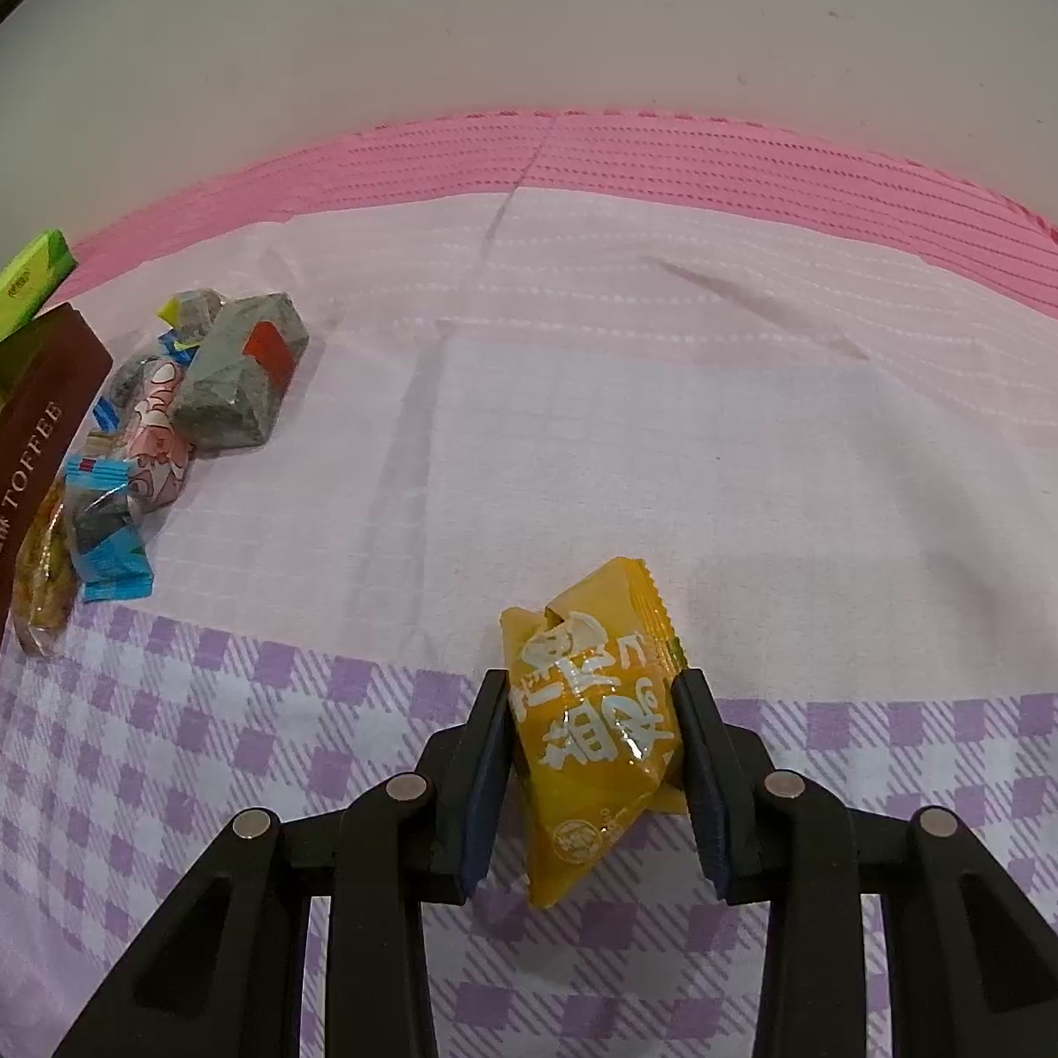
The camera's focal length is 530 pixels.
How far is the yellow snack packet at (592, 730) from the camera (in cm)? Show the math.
Real size ≈ 3.0 cm
Endpoints: (519, 738), (676, 722)
Apparent size = √((676 − 519)² + (738 − 722)²) = 158 px
Depth = focal length × real size / apparent size = 530 × 3.0 / 158 = 10.1 cm
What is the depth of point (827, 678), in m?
0.13
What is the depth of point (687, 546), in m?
0.14
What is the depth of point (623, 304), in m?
0.19
